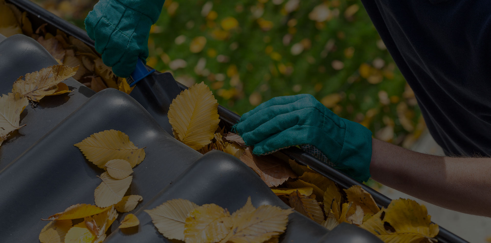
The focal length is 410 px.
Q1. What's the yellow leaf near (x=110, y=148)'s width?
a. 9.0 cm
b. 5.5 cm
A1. b

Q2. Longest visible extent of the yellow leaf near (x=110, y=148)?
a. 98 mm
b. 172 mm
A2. a

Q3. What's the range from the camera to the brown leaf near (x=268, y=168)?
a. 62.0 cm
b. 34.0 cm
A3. a

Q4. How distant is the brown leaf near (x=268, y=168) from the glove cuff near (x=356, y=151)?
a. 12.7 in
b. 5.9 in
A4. b

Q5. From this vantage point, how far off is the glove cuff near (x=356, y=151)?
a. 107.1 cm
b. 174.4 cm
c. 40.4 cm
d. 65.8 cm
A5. d

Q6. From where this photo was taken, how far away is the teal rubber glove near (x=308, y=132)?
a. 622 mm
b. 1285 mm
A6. a

